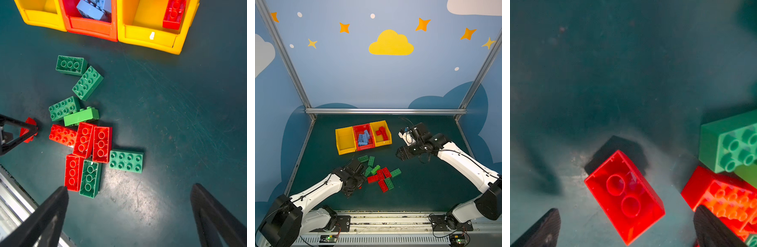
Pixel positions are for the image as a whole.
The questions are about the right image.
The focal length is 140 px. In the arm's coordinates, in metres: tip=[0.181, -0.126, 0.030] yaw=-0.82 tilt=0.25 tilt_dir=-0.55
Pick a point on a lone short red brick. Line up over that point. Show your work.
Lone short red brick: pixel (624, 196)
Where the gripper would land: (624, 210)
Offset right in the image ≈ 0.001 m
Offset up in the image ≈ 0.007 m
Image right, in the arm's axes = (cos(yaw), sin(yaw)) = (cos(-0.82), sin(-0.82)) = (0.682, -0.731)
Image up, in the arm's axes = (-sin(yaw), cos(yaw)) = (0.731, 0.682)
Move = offset right × image right + offset up × image up = 0.001 × (0.682, -0.731) + 0.007 × (0.731, 0.682) = (0.006, 0.004) m
Goal = tip + move = (0.181, -0.126) + (0.006, 0.004) = (0.187, -0.122) m
Length of the move = √(0.006² + 0.004²) = 0.007 m
Lined up before moving (within 0.02 m)? 0.007 < 0.02, so yes
